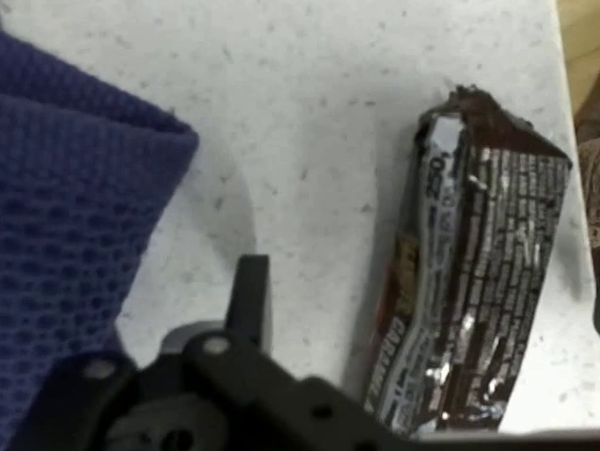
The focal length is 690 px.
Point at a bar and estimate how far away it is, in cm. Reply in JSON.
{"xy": [476, 281], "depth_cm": 14.3}
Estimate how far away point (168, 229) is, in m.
0.174
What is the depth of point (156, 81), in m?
0.165
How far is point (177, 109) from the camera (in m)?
0.166
